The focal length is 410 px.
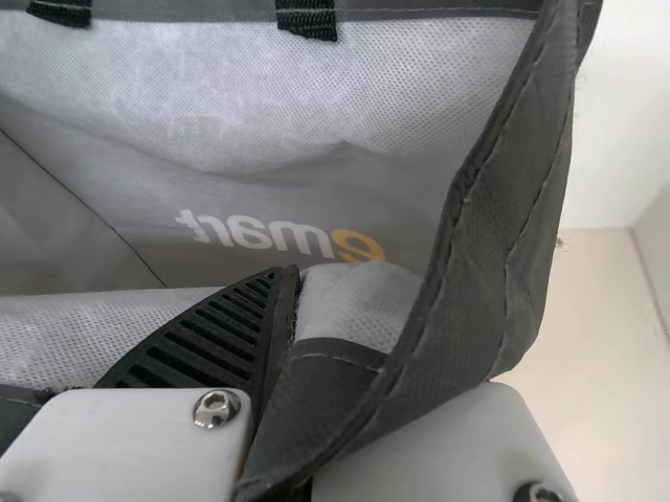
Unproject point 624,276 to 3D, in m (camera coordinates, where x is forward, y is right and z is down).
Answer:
(0.451, 0.320, 0.029)

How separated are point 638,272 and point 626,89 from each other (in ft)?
0.72

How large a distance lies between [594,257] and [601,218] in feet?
0.15

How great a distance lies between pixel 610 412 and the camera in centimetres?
38.3

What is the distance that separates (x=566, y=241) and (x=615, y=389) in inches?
6.76

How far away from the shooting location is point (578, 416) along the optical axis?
385 mm

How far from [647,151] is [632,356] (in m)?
0.20

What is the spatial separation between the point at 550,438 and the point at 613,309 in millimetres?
159

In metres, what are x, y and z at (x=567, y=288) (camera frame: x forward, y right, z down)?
(0.453, 0.258, 0.042)

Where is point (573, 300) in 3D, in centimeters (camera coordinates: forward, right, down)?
(44.5, 25.9, 5.5)

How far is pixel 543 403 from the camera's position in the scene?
39.5 centimetres

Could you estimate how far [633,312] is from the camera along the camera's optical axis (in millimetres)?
429

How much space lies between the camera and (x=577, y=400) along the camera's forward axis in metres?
0.39

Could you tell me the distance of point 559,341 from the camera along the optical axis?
1.392 ft

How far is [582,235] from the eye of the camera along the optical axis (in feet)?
1.59

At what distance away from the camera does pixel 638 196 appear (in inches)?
16.96

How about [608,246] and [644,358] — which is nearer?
[644,358]

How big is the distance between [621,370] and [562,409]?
0.07 meters

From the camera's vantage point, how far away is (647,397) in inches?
15.16
